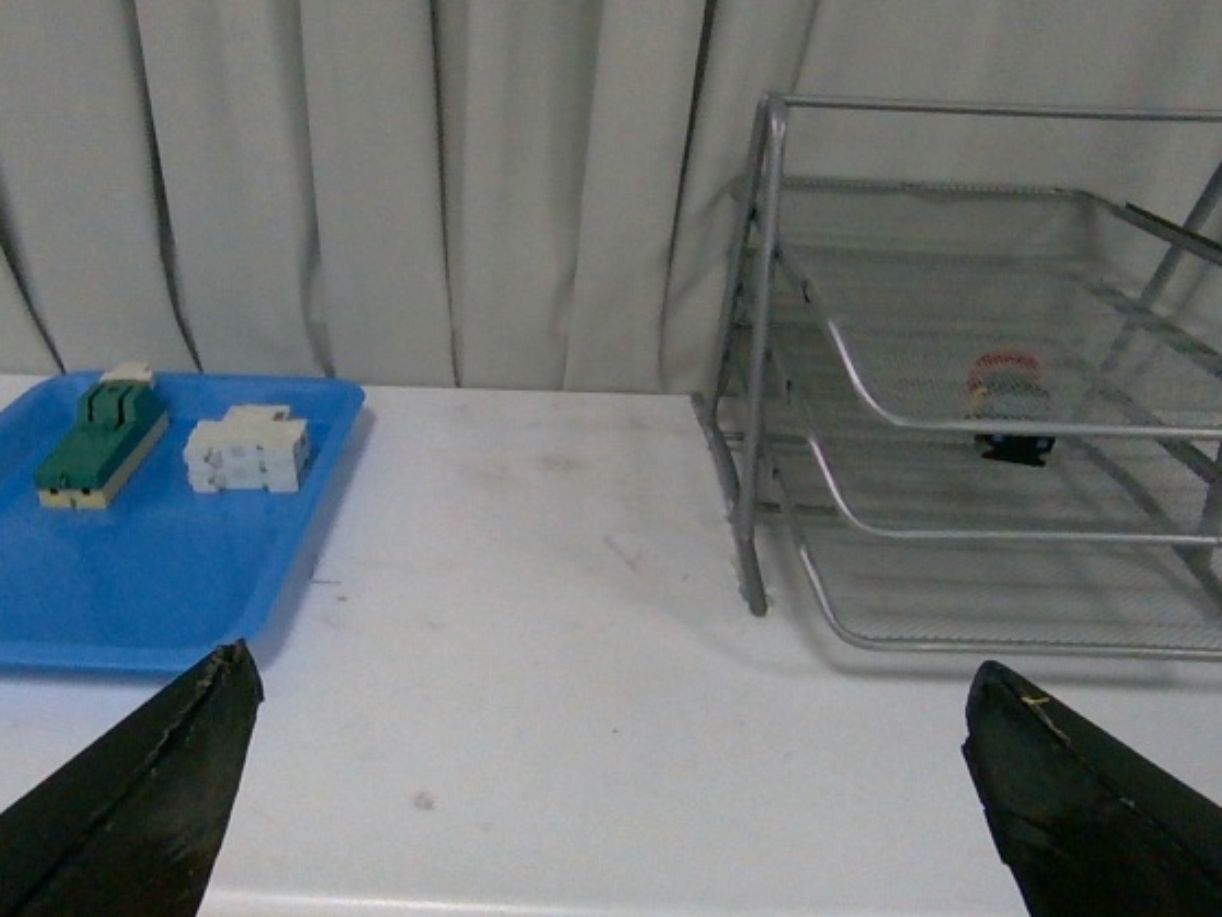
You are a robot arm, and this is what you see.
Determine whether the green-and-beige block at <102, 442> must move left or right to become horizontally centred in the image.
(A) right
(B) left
A
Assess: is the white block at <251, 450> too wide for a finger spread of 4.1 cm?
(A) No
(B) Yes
B
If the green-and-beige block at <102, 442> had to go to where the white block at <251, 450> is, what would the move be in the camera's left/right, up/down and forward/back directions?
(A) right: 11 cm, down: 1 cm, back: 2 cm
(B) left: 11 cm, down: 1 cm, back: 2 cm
A
